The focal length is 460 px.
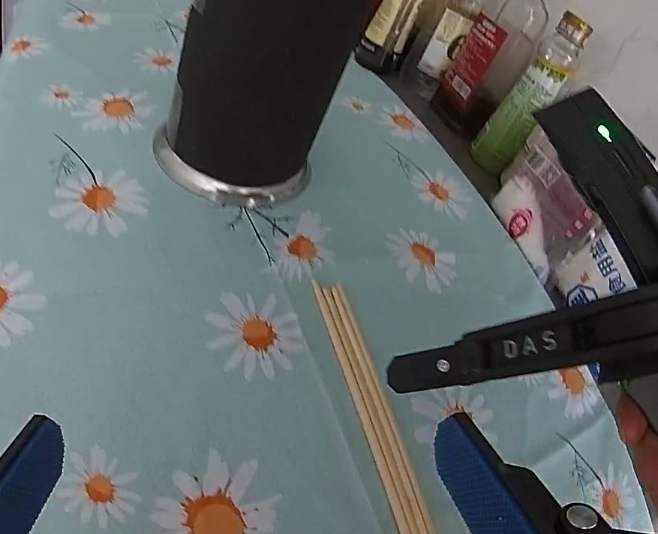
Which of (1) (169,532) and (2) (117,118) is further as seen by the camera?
(2) (117,118)

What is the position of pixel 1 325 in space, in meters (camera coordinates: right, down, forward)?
(-0.162, 0.028, 0.188)

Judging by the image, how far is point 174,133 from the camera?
29.4 centimetres

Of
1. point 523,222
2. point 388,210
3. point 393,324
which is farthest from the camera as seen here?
point 523,222

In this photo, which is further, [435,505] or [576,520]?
[435,505]

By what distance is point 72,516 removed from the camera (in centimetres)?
15.1

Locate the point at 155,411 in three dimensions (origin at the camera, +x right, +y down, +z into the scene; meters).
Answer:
(-0.080, 0.068, 0.198)

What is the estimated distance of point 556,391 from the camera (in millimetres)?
316

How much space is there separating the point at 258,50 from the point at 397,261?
173 millimetres

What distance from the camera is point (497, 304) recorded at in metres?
0.348

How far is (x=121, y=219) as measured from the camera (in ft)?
0.855

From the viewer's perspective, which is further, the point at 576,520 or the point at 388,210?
the point at 388,210

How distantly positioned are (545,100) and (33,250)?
0.471 meters

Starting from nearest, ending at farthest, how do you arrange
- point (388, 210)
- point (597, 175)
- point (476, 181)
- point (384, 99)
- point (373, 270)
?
point (597, 175), point (373, 270), point (388, 210), point (476, 181), point (384, 99)

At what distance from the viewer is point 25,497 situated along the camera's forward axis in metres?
0.074

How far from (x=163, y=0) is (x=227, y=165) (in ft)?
1.256

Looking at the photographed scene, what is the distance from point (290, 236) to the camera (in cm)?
30.6

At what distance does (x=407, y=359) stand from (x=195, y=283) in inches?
4.85

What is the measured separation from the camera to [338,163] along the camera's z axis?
385mm

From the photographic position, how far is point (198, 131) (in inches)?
10.96

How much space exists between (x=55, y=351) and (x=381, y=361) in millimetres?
180

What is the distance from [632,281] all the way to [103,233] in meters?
0.404

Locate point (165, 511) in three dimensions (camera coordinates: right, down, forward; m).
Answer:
(-0.067, 0.106, 0.170)
